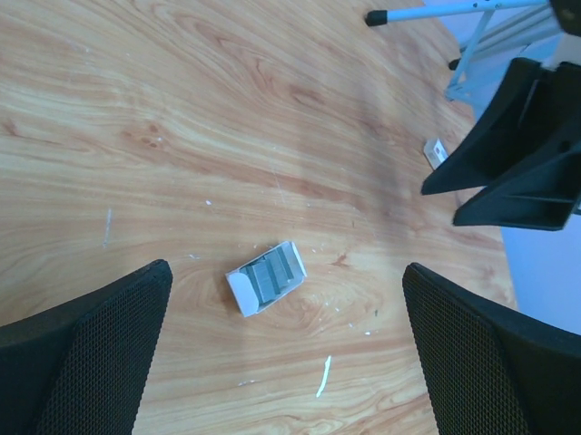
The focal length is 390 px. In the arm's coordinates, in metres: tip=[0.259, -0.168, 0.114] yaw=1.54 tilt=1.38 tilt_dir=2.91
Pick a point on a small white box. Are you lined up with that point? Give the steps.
Small white box: pixel (273, 274)
Spot straight below the gripper: (152, 307)
Offset right in the picture ≈ 0.080 m
Offset up in the picture ≈ 0.034 m
Picture right, in the arm's axes = (cos(yaw), sin(yaw)) = (cos(1.54), sin(1.54)) = (0.031, 1.000)
Picture up, in the arm's axes = (-sin(yaw), cos(yaw)) = (-1.000, 0.031)
Move = offset right × picture right + offset up × picture up = 0.080 × (0.031, 1.000) + 0.034 × (-1.000, 0.031) = (-0.032, 0.081) m
Goal = tip + move = (0.259, -0.168) + (-0.032, 0.081) = (0.227, -0.087) m
Distance to move = √((-0.032)² + 0.081²) = 0.087 m
Lined up (within 0.02 m)? 0.087 ≥ 0.02, so no
